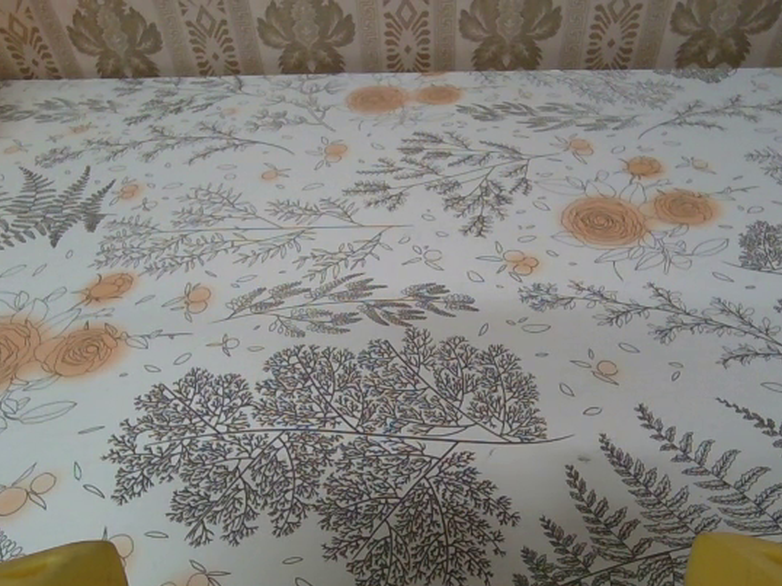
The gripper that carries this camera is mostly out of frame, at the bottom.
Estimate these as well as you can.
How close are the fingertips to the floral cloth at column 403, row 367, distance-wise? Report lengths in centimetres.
13.0 cm

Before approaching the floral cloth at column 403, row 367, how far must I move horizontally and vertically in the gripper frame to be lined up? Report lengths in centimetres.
right 0.1 cm; down 2.8 cm

